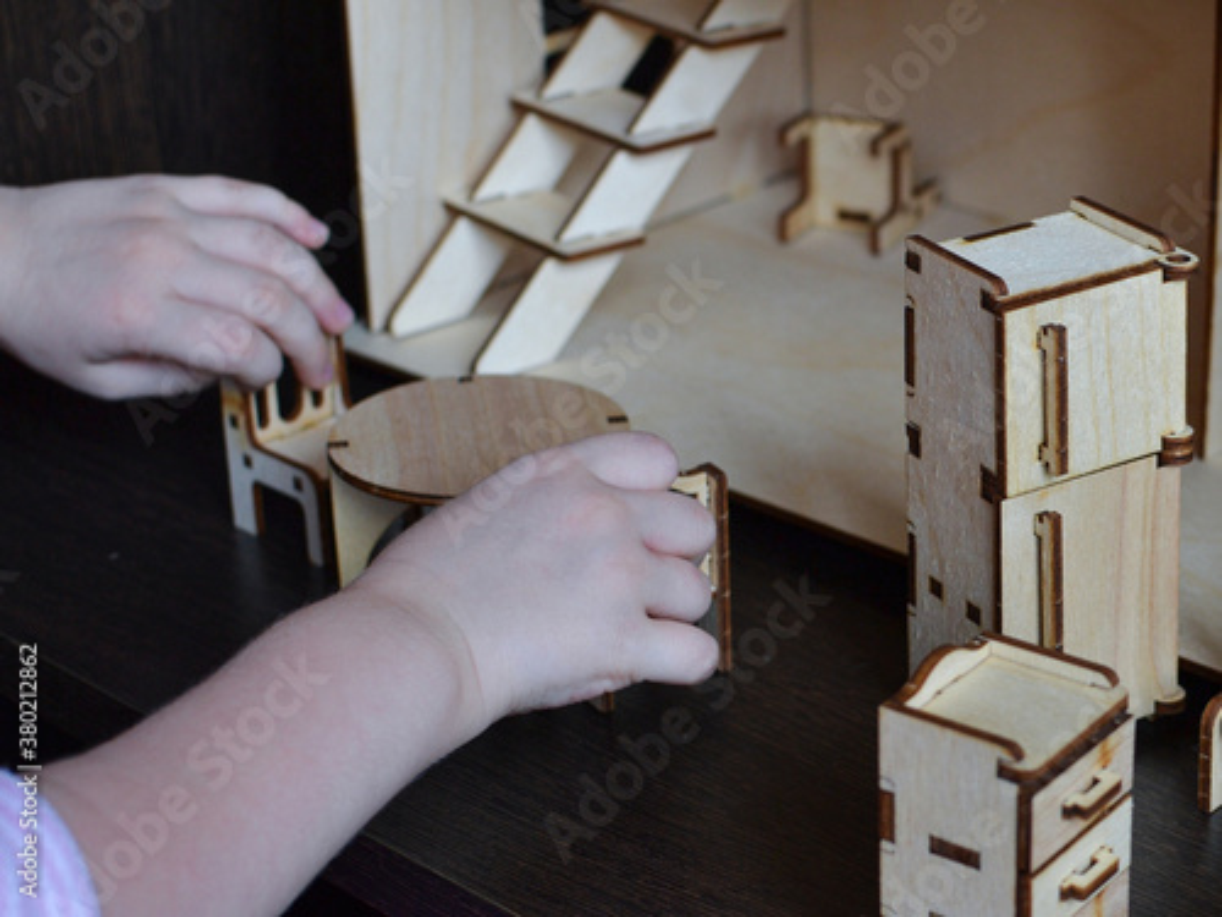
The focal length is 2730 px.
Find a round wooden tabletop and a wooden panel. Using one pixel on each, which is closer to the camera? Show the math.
Round wooden tabletop: pixel (460, 431), depth: about 84.2 cm
Wooden panel: pixel (951, 448), depth: about 74.4 cm
Compare the depths: 74.4 < 84.2
Closer: wooden panel
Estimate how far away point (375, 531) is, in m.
0.836
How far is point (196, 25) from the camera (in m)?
1.035
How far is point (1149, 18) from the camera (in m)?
1.046
